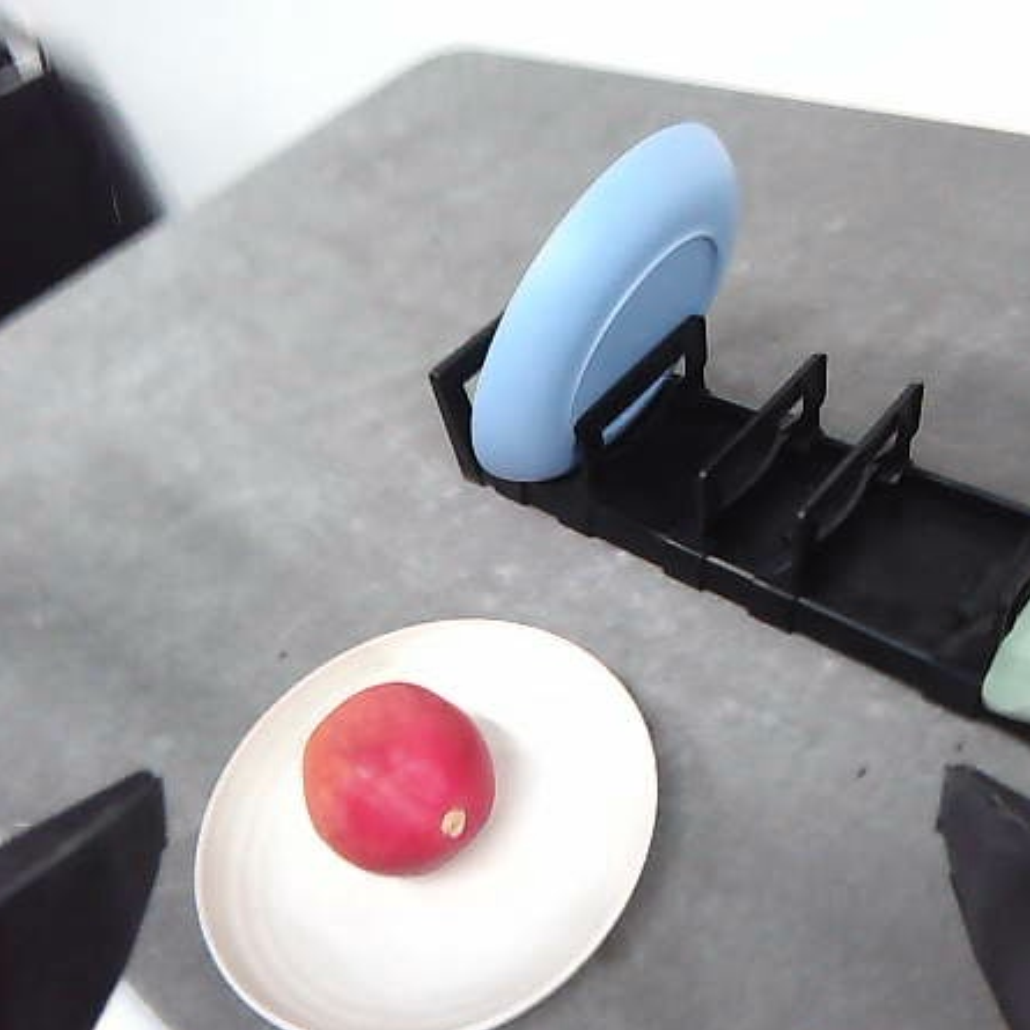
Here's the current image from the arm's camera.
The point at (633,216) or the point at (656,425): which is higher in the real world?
point at (633,216)

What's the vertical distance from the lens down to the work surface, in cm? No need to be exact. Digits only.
41

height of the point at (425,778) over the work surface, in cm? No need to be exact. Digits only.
6

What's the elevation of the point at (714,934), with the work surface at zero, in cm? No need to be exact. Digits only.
0

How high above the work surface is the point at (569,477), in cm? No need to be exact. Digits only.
3

